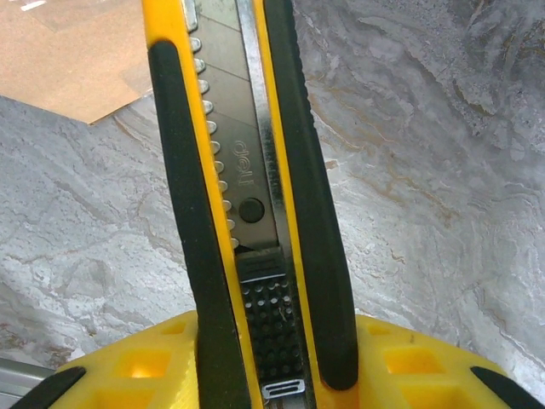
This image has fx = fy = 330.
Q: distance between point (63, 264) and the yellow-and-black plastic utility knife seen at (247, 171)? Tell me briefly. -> Somewhere around 21.5 centimetres.
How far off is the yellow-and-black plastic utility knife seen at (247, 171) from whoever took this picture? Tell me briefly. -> Around 7.5 centimetres.
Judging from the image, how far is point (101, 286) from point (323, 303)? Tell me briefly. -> Best guess: 21.1 centimetres.
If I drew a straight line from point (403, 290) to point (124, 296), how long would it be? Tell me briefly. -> approx 20.5 centimetres
